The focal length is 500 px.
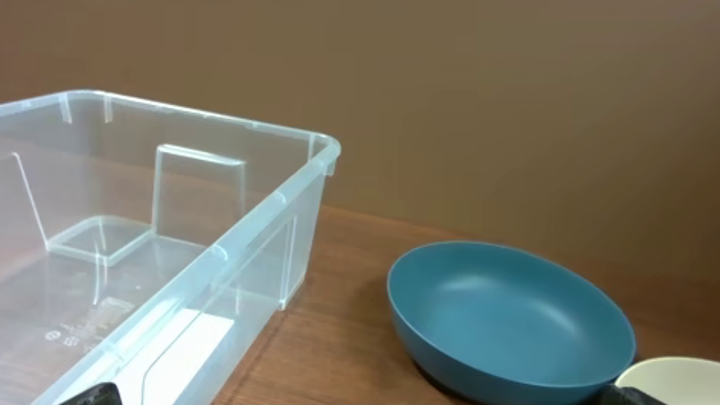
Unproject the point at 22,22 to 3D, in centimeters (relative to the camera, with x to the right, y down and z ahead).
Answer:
(-43.5, -23.2, 65.7)

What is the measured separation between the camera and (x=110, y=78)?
65.9 cm

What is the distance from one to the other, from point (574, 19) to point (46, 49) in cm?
64.9

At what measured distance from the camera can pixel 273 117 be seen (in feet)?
2.06

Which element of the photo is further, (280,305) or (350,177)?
(350,177)

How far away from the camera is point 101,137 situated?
0.50m

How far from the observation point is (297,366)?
0.37 m

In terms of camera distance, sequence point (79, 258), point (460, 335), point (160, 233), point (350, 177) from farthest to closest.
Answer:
point (350, 177)
point (160, 233)
point (79, 258)
point (460, 335)

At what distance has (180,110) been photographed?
478 mm

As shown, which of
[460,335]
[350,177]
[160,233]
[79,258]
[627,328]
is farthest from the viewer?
[350,177]

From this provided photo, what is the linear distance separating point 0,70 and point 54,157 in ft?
1.11

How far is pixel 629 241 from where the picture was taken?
0.58 metres

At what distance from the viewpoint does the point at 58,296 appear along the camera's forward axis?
405 millimetres

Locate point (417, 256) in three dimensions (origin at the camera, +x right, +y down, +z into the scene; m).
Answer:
(0.054, 0.051, 0.460)

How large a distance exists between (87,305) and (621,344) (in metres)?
0.43

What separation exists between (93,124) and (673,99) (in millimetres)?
595

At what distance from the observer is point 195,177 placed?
0.49 m

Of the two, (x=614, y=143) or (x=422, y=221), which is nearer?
(x=614, y=143)

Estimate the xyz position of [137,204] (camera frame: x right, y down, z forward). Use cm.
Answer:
(-23.1, 0.3, 52.1)

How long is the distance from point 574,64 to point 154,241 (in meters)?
0.47

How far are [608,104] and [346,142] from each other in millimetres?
301

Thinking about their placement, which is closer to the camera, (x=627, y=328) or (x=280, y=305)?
(x=627, y=328)

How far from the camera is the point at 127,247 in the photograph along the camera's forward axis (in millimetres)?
487
